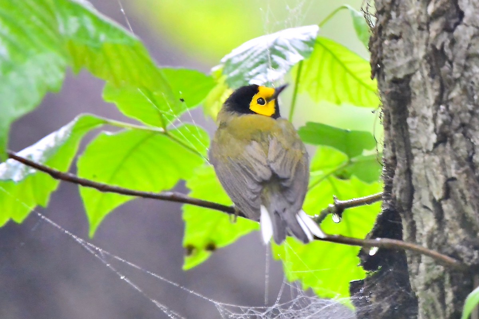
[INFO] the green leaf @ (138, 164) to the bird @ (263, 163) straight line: 0.10 m.
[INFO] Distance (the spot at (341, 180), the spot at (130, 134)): 0.16 m.
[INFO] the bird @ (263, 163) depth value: 0.46 m.
